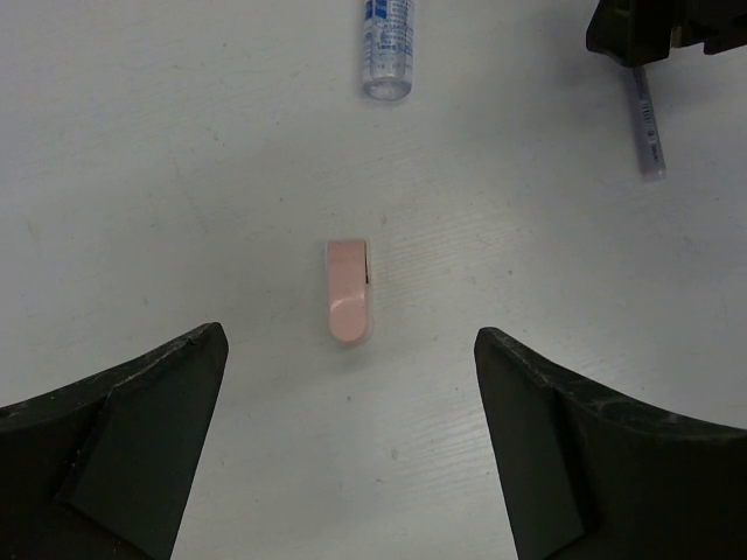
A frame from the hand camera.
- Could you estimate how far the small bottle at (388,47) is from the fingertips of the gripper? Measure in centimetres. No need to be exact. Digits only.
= 22
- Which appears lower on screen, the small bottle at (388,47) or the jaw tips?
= the jaw tips
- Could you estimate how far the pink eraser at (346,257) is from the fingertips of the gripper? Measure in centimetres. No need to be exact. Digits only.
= 12
